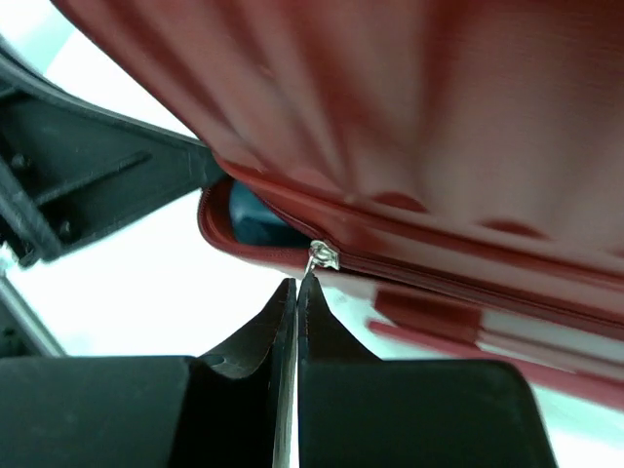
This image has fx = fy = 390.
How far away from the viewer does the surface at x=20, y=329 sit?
37.8 cm

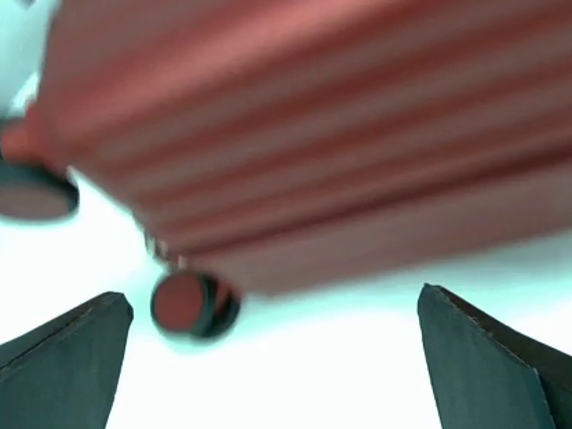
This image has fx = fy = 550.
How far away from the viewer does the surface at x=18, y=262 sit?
59.7 cm

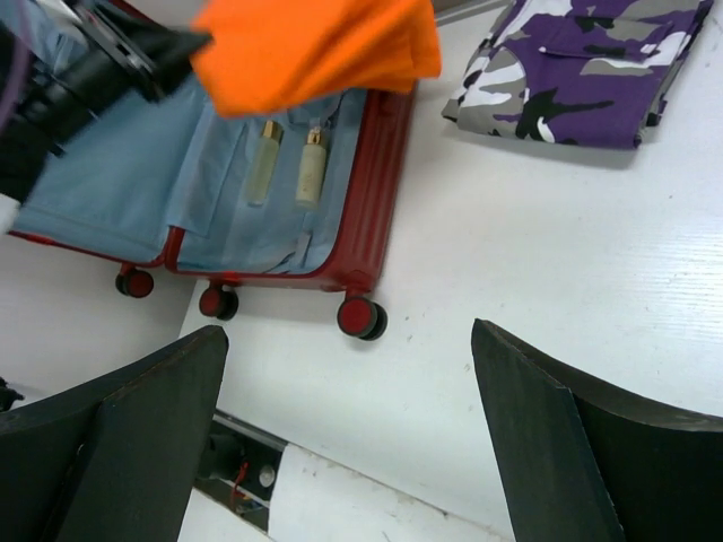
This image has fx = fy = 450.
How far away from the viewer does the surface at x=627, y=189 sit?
47.7 cm

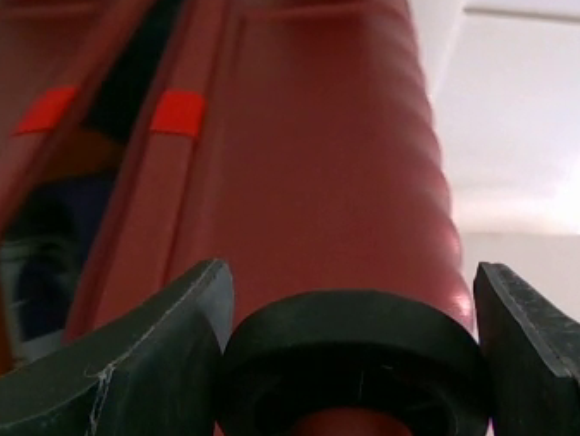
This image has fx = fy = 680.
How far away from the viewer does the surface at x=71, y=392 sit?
8.2 cm

